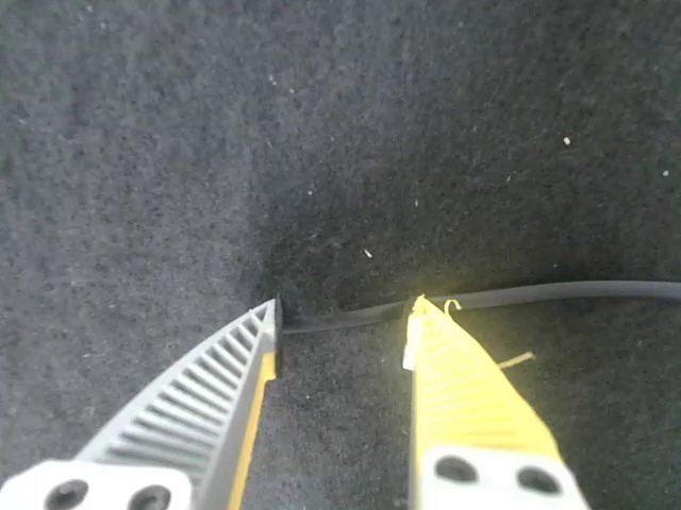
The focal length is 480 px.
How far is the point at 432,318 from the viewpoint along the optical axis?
0.110m

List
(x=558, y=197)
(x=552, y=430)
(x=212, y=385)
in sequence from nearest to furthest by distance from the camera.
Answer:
(x=212, y=385), (x=558, y=197), (x=552, y=430)

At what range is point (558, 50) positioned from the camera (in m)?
0.101

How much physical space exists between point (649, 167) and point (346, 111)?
69mm

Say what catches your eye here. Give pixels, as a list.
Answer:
- black cable [553, 291]

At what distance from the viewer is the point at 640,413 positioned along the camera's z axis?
131 millimetres

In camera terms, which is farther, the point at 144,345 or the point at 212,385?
the point at 144,345

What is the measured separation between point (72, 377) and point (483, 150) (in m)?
0.117

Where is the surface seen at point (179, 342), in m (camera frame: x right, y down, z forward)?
(-0.038, 0.024, 0.123)

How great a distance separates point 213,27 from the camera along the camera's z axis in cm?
9.9

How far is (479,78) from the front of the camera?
0.337ft

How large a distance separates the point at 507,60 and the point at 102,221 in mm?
96

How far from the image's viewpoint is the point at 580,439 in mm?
134

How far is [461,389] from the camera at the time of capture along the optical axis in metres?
0.091

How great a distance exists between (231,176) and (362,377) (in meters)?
0.061

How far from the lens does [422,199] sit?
4.39 inches

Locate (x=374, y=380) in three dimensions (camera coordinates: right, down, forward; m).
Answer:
(0.012, 0.035, 0.127)
